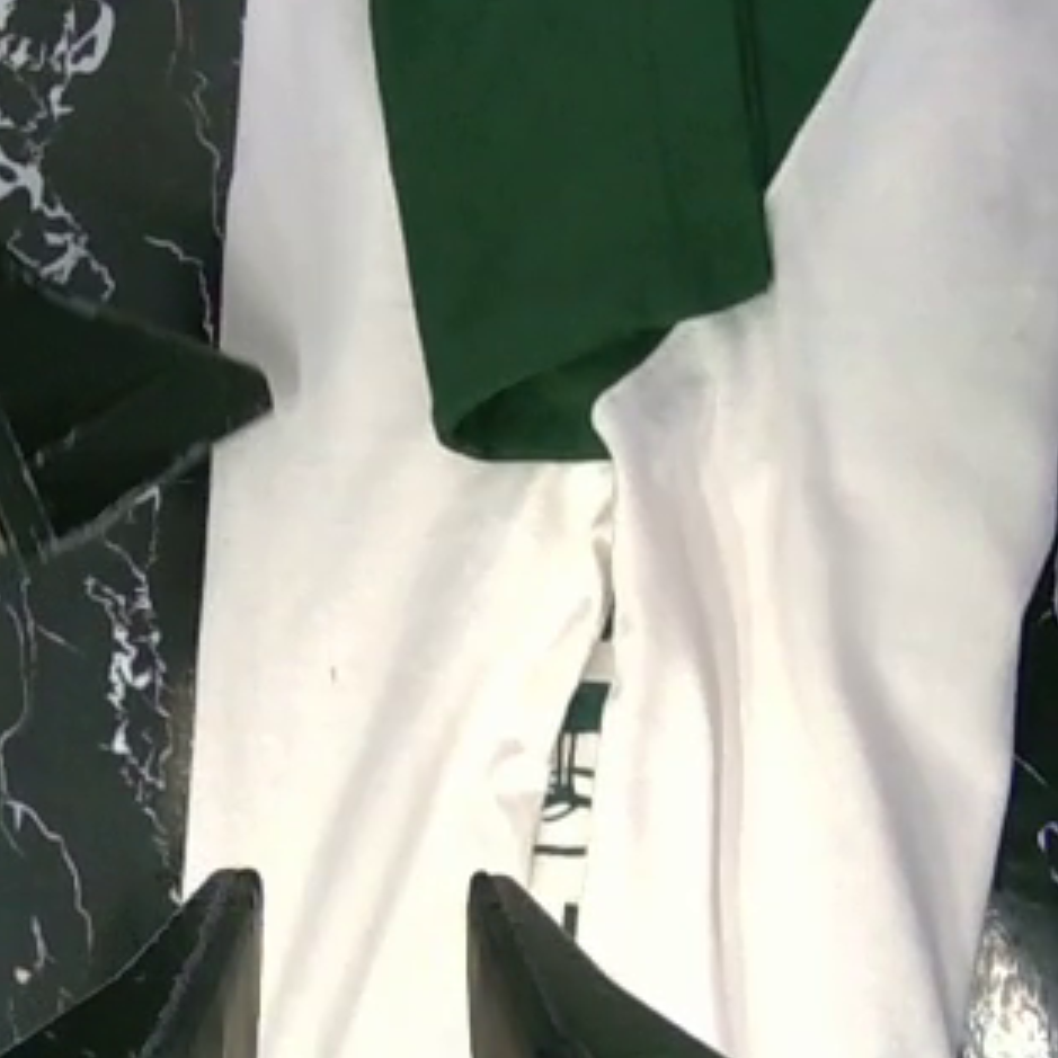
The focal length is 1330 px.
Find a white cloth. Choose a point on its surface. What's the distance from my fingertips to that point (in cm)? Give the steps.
Where the fingertips would meet: pixel (359, 900), depth ~ 14.9 cm
White cloth: pixel (839, 444), depth ~ 31.2 cm
Forward = object depth - fingertip depth = 31.2 - 14.9 = 16.3 cm
Right of the fingertips ~ 11.2 cm
Down from the fingertips ~ -8.6 cm
Distance = sqrt(forward**2 + right**2 + down**2) = sqrt(16.3**2 + 11.2**2 + (-8.6)**2) = 21.6 cm
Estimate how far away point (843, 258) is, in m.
0.307
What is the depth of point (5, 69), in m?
0.411
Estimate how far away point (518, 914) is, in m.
0.126
